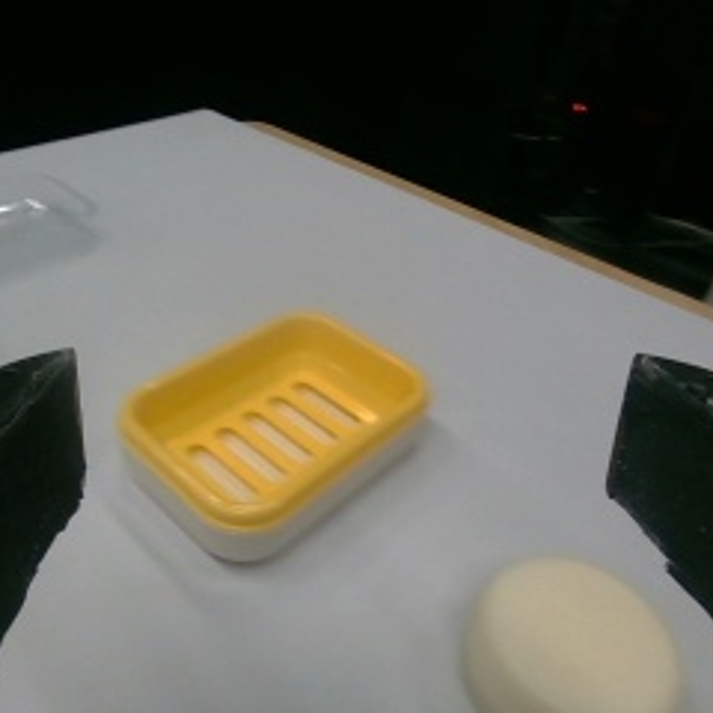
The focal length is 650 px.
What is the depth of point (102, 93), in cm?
76.0
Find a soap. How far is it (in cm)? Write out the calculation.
Position in the image: (568, 649)
Opposite edges: (461, 635), (669, 635)
Apparent size = 669 - 461 = 208 px
Real size: about 6.6 cm
Distance = focal length * real size / apparent size = 650 * 6.6 / 208 = 20.6 cm
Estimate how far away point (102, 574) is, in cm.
25.7
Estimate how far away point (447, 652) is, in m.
0.238
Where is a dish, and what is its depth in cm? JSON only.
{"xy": [277, 426], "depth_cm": 31.6}
